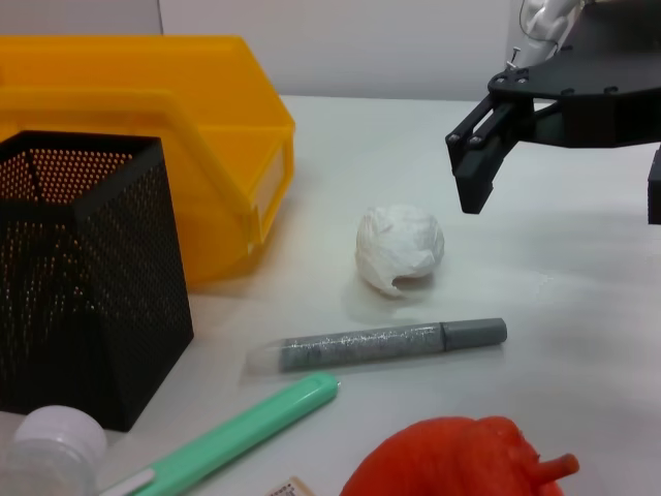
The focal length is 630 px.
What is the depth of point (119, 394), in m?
0.27
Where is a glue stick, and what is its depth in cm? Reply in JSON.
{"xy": [382, 346], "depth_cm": 30.8}
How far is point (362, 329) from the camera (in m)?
0.34
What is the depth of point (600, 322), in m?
0.34
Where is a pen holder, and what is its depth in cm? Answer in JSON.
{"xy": [84, 269], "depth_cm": 23.7}
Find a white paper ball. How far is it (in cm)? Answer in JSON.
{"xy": [400, 249], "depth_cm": 34.5}
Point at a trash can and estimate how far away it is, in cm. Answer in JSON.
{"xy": [156, 115], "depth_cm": 31.5}
